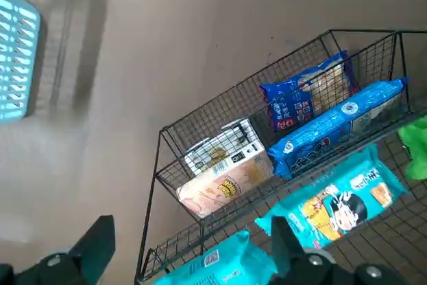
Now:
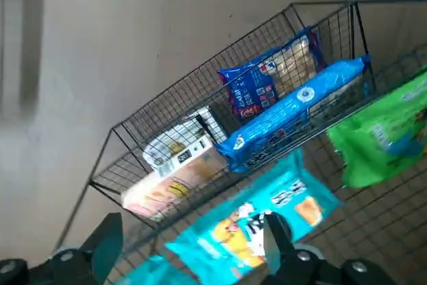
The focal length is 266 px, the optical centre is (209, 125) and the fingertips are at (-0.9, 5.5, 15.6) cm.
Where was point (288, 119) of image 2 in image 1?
[334, 129]
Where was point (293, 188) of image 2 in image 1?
[369, 174]
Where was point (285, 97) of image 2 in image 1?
[329, 110]
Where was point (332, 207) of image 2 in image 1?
[398, 194]
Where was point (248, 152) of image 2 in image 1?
[295, 157]
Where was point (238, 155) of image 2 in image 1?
[287, 159]
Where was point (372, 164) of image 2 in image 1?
out of view
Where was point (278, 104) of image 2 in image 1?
[322, 116]
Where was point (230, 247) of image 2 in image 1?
[314, 222]
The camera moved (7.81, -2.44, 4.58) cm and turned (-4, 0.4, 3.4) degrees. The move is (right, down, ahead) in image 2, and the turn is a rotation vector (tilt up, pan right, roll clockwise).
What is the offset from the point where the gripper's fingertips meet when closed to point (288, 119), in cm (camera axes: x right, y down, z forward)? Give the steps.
Same point in image 1: (334, 129)
Lens distortion: small
Without the rotation = (334, 129) rotated by (4, -0.4, -3.4) degrees = (331, 103)
Parallax in x = 331 - 288 = 43 px
Pixels from centre = 331 - 209 = 122 px
Depth = (focal length × move right - pixels from centre × move ahead) / parallax = (266 × 7.81 - 122 × 4.58) / 43 = (2077.46 - 558.76) / 43 = 1518.7 / 43 = 35.3 cm
Right of the camera = (x - centre x) × depth / focal length = (288 - 209) × 35.3 / 266 = 10.5 cm
Down from the camera = (y - centre y) × depth / focal length = (119 - 125) × 35.3 / 266 = -0.8 cm
Offset = (right, down, depth) - fingertips = (10.5, -0.8, 35.3) - (-0.9, 5.5, 15.6) = (11.4, -6.3, 19.7) cm
Would closing now pinch that exact spot? no
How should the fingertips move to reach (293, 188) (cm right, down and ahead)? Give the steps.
Same point in image 1: (369, 174)
Lens distortion: small
Without the rotation = (369, 174) rotated by (4, -0.4, -3.4) degrees = (367, 146)
Parallax in x = 367 - 293 = 74 px
Pixels from centre = 367 - 209 = 158 px
Depth = (focal length × move right - pixels from centre × move ahead) / parallax = (266 × 7.81 - 158 × 4.58) / 74 = (2077.46 - 723.64) / 74 = 1353.82 / 74 = 18.3 cm
Right of the camera = (x - centre x) × depth / focal length = (293 - 209) × 18.3 / 266 = 5.8 cm
Down from the camera = (y - centre y) × depth / focal length = (188 - 125) × 18.3 / 266 = 4.3 cm
Offset = (right, down, depth) - fingertips = (5.8, 4.3, 18.3) - (-0.9, 5.5, 15.6) = (6.7, -1.2, 2.7) cm
Would closing now pinch that exact spot? no
